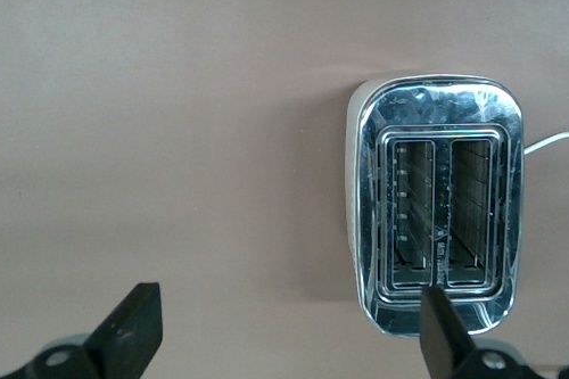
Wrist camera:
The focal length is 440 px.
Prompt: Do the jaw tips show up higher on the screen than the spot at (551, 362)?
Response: yes

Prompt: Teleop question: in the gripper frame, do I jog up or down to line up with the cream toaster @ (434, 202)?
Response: down

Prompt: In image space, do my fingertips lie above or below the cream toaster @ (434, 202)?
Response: below

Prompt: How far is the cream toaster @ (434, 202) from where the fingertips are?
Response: 26.5cm

